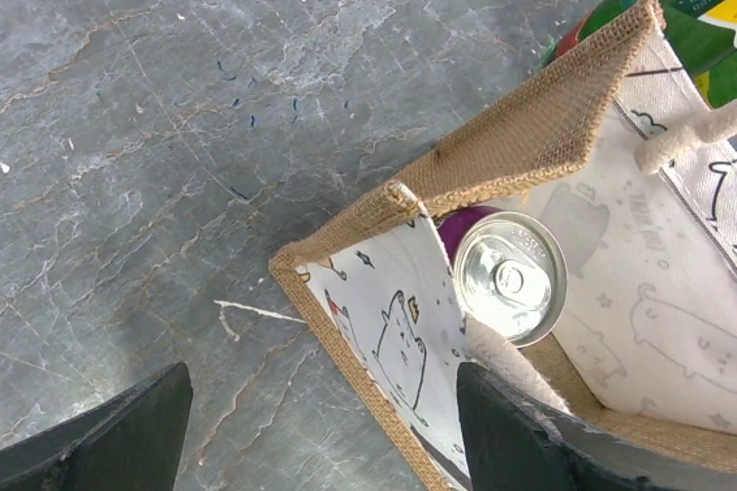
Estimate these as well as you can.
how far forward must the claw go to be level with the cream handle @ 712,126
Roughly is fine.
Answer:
8 centimetres.
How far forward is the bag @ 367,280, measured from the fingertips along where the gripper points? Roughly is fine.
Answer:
5 centimetres.
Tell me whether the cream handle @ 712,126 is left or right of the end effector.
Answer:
Right.
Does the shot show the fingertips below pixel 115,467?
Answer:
No.
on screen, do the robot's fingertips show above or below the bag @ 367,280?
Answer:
Below.
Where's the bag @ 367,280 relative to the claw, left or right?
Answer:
Right.
